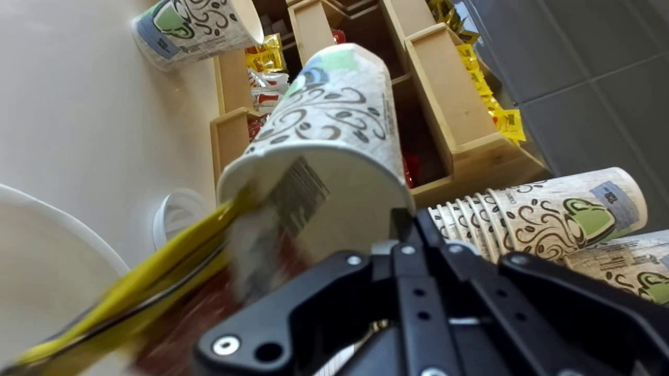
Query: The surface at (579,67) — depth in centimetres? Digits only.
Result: 62.4
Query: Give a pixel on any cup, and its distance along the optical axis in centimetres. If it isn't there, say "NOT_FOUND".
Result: (339,109), 16.5cm
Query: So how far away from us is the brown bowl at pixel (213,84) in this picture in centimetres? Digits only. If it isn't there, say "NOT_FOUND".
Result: NOT_FOUND
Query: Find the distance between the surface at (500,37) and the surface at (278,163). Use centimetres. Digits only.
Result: 65.9
